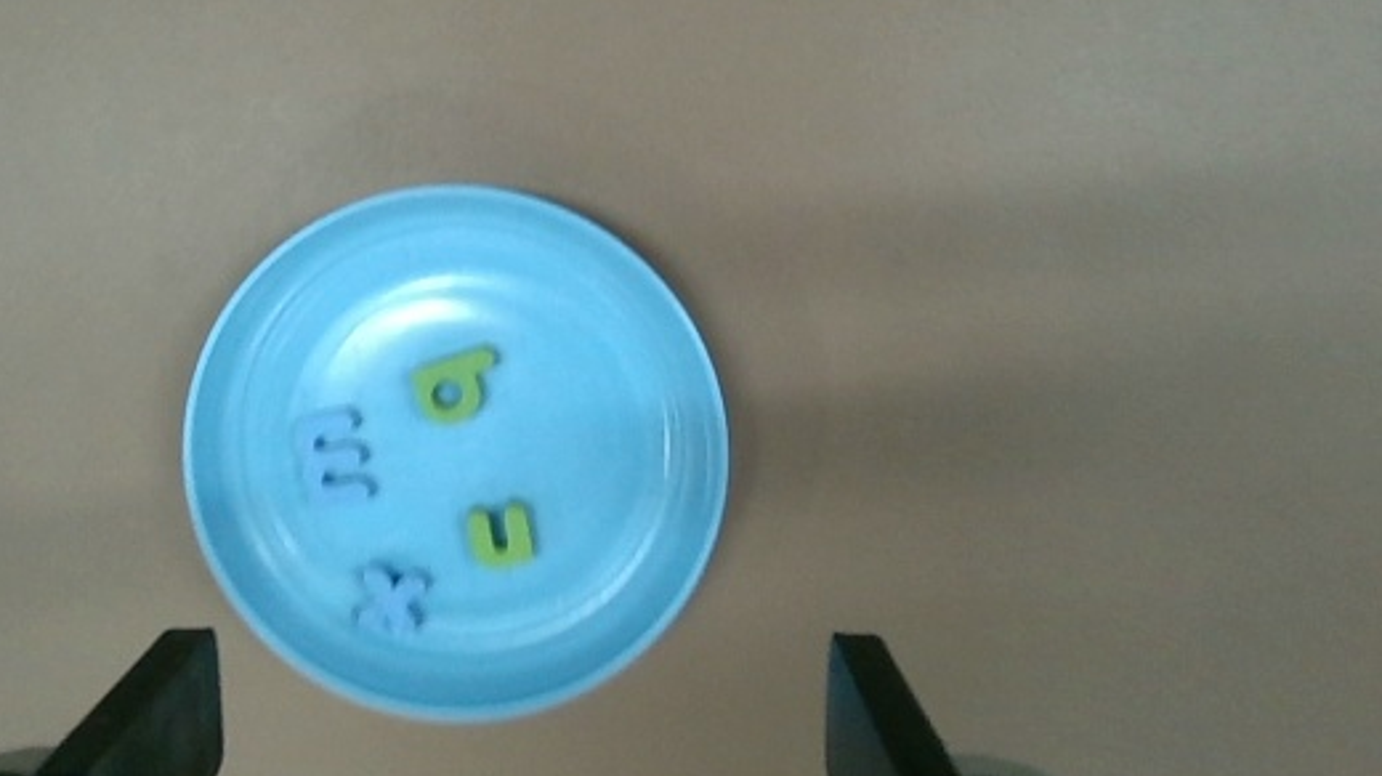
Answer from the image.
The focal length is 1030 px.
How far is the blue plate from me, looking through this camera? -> 39.7 cm
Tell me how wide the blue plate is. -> 19.8 cm
